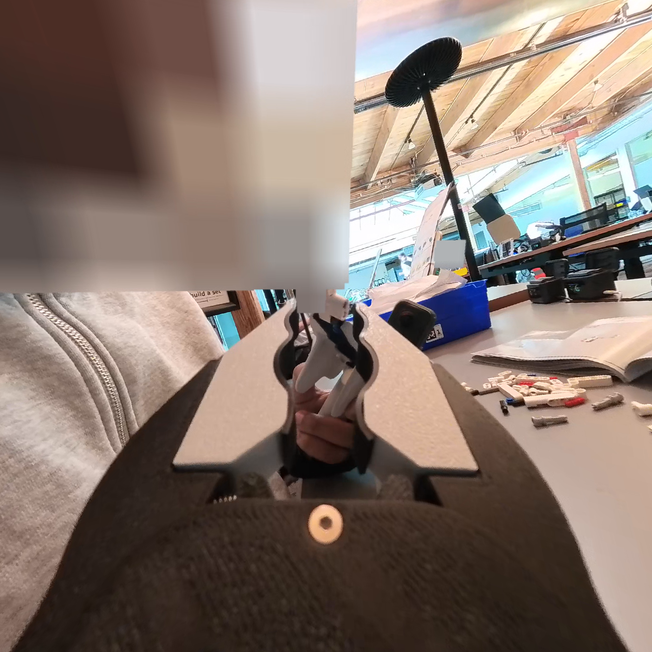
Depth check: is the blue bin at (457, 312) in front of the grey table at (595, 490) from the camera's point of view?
No

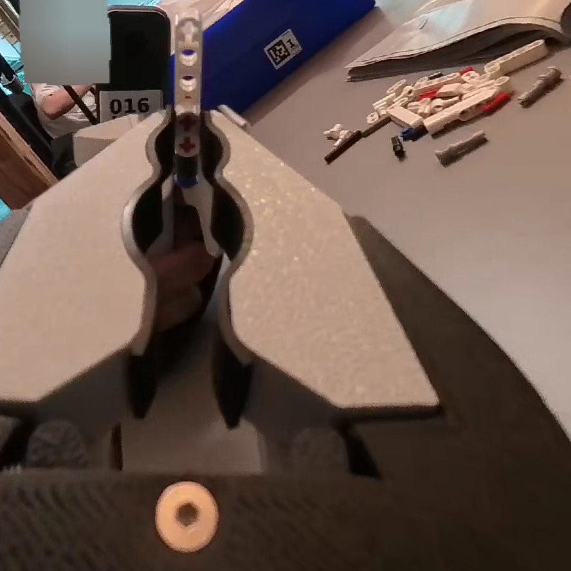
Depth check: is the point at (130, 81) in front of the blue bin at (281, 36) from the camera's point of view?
Yes

